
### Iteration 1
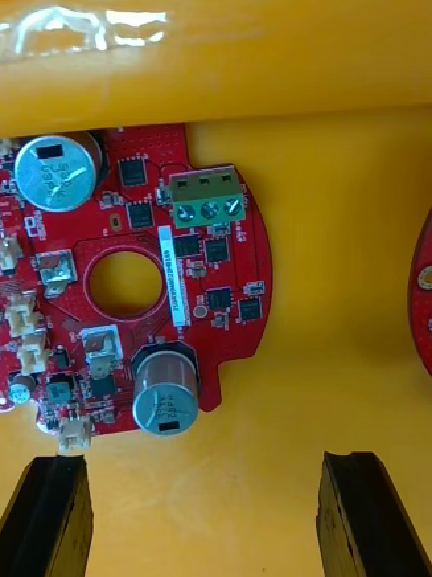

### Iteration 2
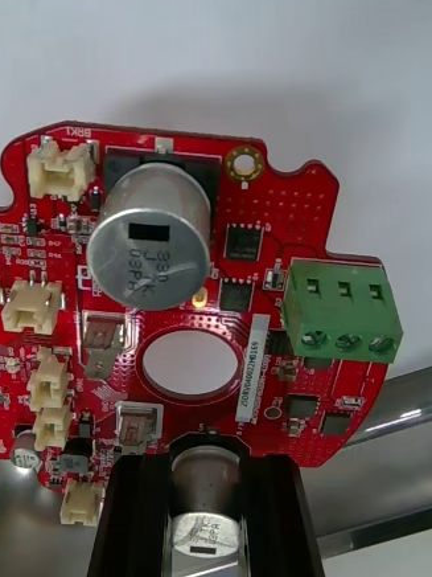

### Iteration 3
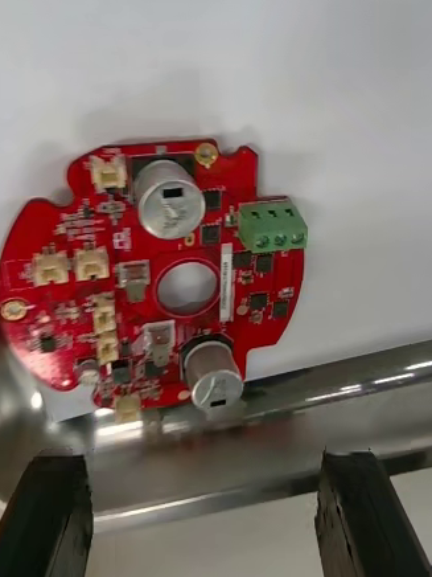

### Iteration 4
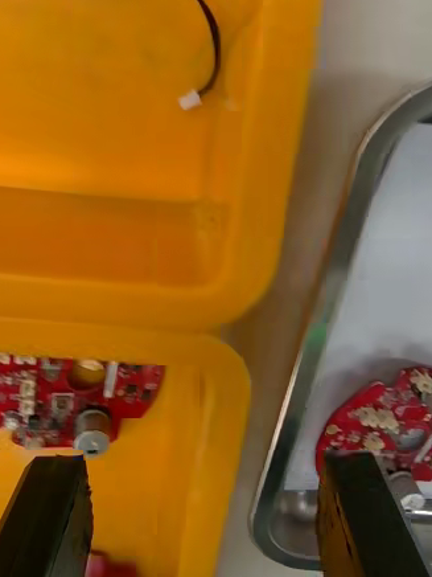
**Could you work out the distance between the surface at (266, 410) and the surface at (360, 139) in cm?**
Going straight from the surface at (266, 410) to the surface at (360, 139) covers 14.5 centimetres.

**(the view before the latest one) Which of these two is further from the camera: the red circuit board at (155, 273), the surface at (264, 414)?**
Of the red circuit board at (155, 273) and the surface at (264, 414), the more distant from the viewpoint is the surface at (264, 414).

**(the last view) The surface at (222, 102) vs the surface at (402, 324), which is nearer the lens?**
Looking at the surface at (222, 102) and the surface at (402, 324), the camera sits closer to the surface at (222, 102).

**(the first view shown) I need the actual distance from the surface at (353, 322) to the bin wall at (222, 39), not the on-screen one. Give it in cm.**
The surface at (353, 322) and the bin wall at (222, 39) sit about 10.4 centimetres from each other.

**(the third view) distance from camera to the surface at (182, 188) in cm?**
The distance between the camera and the surface at (182, 188) comes out to 12.2 centimetres.

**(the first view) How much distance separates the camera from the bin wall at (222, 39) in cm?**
From where the picture was taken, the bin wall at (222, 39) is about 5.1 centimetres away.

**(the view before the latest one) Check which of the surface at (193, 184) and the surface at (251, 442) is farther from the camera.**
Given the surface at (193, 184) and the surface at (251, 442), the farther one from the lens is the surface at (251, 442).

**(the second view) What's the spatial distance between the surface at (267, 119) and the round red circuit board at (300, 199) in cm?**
The distance of the surface at (267, 119) from the round red circuit board at (300, 199) is about 2.1 centimetres.

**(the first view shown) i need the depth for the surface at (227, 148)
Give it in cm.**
The image puts the surface at (227, 148) at a depth of 12.0 centimetres.

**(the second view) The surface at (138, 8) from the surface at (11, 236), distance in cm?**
As the crow flies, the surface at (138, 8) to the surface at (11, 236) is 5.2 centimetres.

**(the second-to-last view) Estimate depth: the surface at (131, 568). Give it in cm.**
The estimated depth of the surface at (131, 568) from the camera is 24.6 centimetres.

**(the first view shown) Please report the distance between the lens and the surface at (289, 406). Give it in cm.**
Looking through the camera, the surface at (289, 406) is about 15.8 centimetres away.

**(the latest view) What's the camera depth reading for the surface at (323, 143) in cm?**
The distance from the camera to the surface at (323, 143) is 21.2 centimetres.

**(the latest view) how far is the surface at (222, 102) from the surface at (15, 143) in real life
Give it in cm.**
Measured point to point, the surface at (15, 143) and the surface at (222, 102) are 8.5 centimetres apart.

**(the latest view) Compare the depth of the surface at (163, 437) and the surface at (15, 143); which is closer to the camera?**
Comparing the surface at (163, 437) with the surface at (15, 143), the nearer to the camera is the surface at (15, 143).

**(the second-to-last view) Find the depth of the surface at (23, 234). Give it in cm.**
From the lens, the surface at (23, 234) is about 13.5 centimetres away.

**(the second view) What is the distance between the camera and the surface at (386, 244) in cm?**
The distance between the camera and the surface at (386, 244) comes out to 13.2 centimetres.

